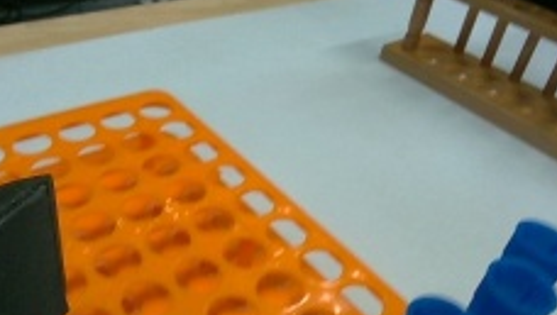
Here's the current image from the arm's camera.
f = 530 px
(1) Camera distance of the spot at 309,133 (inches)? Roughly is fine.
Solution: Looks like 15 inches.
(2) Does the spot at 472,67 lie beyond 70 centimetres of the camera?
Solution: No
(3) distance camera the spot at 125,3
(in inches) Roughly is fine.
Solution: The depth is 81 inches.
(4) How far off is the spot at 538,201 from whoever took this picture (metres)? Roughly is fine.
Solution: I'd estimate 0.35 metres.
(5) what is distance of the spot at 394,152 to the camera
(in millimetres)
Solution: It's roughly 379 millimetres from the lens.
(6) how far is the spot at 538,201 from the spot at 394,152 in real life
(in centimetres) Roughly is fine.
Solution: Looks like 10 centimetres.
